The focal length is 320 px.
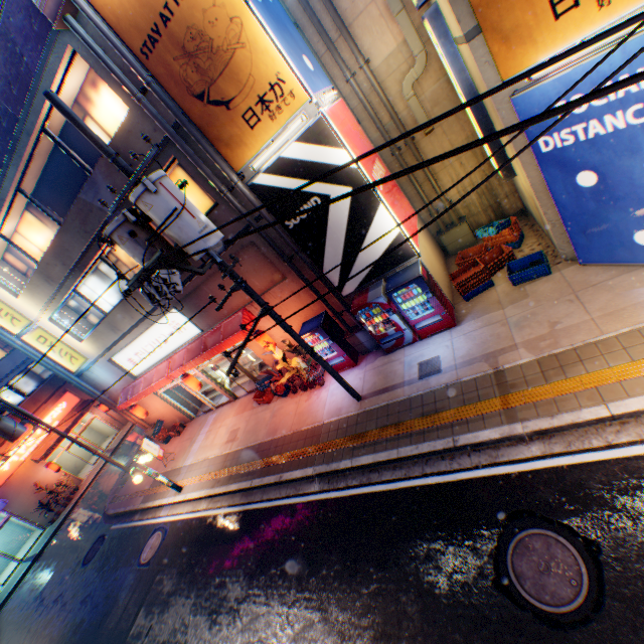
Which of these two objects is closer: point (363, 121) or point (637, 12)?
point (637, 12)

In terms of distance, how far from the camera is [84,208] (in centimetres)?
1044

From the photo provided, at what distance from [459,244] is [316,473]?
9.31 metres

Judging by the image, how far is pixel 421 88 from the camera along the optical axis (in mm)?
9602

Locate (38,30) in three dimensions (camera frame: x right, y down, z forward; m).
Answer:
(-6.64, -6.82, 7.54)

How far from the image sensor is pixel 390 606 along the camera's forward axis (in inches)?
229

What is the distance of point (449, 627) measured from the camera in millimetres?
5102

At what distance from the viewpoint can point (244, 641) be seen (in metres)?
7.19

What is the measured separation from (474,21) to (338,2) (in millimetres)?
4945

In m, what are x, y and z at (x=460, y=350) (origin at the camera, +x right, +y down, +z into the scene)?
(3.73, 0.77, 8.68)

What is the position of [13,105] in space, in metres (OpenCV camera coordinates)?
(-8.40, -5.90, 8.77)

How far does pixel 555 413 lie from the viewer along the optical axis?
6047 millimetres

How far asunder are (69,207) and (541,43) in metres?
14.4

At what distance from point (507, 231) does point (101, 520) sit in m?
23.3

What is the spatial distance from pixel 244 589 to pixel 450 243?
1241 centimetres

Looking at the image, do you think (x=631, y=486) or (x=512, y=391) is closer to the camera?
(x=631, y=486)

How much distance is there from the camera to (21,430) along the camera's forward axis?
1523 cm

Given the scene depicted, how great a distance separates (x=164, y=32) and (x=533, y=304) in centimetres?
1054

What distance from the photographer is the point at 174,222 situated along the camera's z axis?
6.15 meters

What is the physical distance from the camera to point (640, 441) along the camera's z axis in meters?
5.15

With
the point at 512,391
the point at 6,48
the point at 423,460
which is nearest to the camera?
the point at 512,391

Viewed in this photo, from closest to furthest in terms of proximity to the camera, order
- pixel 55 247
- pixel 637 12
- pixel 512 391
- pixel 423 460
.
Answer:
pixel 637 12 < pixel 512 391 < pixel 423 460 < pixel 55 247

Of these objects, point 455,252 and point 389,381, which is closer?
point 389,381
